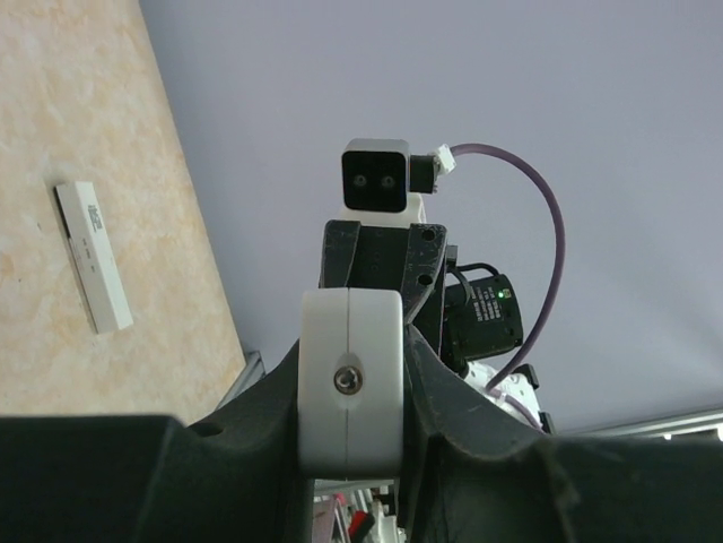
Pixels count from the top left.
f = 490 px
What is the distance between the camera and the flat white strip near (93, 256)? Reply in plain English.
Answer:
The depth of the flat white strip near (93, 256) is 18.8 inches.
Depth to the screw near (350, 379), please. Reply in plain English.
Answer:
The screw near (350, 379) sits 3.6 inches from the camera.
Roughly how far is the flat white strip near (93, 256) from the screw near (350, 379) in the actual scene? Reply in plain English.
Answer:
The straight-line distance between the flat white strip near (93, 256) and the screw near (350, 379) is 18.4 inches.
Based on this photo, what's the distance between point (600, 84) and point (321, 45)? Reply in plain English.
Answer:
The 3D distance between point (600, 84) and point (321, 45) comes to 18.2 inches.
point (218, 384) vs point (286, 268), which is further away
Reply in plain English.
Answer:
Of point (218, 384) and point (286, 268), the more remote from the camera is point (286, 268).
